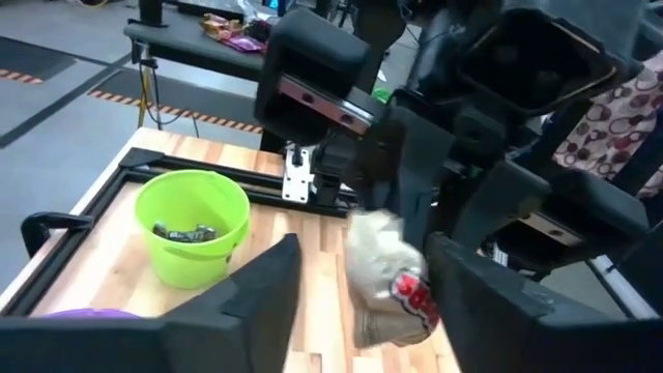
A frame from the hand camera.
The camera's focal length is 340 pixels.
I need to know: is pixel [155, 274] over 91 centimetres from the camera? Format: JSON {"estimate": false}
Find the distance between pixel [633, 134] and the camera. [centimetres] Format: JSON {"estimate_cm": 218.6}
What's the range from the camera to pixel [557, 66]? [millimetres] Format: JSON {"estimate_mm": 122}
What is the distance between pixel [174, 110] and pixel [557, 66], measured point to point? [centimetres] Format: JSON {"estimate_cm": 260.3}
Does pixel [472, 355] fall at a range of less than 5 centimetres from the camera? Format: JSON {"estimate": false}
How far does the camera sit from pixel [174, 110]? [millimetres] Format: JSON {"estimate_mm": 2365}
